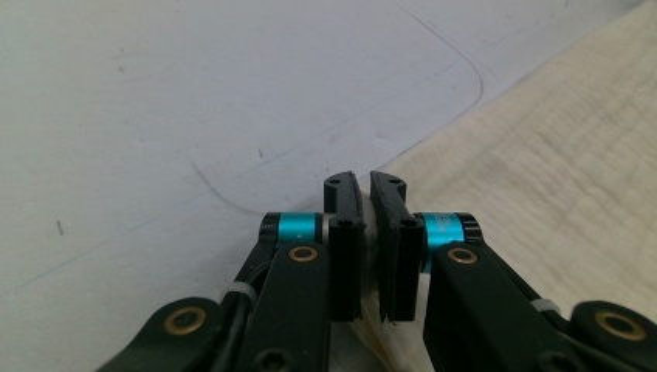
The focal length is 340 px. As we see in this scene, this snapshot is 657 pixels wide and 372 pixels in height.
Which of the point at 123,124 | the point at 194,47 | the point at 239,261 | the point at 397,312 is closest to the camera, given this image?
the point at 397,312

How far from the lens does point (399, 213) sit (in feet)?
0.268

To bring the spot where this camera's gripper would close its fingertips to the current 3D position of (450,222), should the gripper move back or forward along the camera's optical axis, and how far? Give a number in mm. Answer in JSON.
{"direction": "back", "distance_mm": 31}

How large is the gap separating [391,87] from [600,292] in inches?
4.38

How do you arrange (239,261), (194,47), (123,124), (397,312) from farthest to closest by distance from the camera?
(194,47), (123,124), (239,261), (397,312)

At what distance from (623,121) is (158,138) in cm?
21.4

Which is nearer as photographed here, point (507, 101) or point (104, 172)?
point (104, 172)

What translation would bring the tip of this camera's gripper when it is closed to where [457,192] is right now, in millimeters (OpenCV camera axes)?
(39, -4, 14)

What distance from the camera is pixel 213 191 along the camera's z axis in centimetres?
11.3

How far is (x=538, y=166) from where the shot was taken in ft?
0.462

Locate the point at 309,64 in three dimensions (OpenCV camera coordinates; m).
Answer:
(-0.008, -0.056, 0.155)

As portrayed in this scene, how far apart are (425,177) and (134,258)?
0.095m

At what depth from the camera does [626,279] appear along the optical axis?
117 millimetres

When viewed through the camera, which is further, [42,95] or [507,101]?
[507,101]

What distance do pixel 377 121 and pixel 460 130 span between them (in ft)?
0.123

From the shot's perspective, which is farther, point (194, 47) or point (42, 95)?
point (194, 47)

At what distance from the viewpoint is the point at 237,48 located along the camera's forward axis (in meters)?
0.154

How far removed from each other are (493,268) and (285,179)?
0.074 meters

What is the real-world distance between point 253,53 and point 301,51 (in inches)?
0.89

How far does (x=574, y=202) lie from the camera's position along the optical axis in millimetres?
133

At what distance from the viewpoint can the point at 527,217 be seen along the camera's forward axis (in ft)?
0.412

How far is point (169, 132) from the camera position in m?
0.124

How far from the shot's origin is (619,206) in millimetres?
135

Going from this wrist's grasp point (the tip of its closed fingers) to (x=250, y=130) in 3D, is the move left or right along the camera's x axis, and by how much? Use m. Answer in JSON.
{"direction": "left", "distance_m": 0.040}

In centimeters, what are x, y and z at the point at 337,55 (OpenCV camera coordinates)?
(0.5, -6.3, 16.2)

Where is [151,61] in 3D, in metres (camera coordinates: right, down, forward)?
(-0.075, -0.053, 0.143)

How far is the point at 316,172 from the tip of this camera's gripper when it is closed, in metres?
0.021
